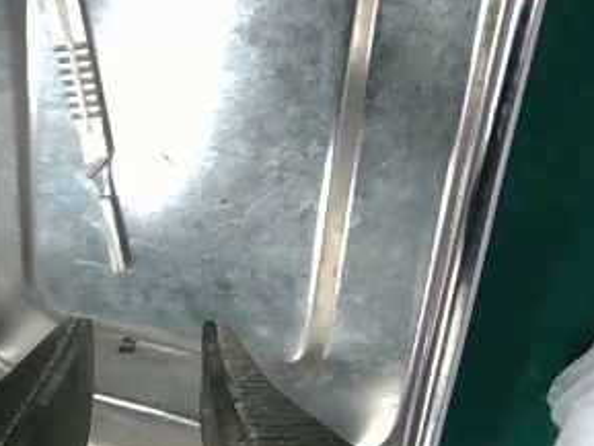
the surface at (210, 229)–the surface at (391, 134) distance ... 55 millimetres
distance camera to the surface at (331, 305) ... 219 millimetres
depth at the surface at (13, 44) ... 209 millimetres
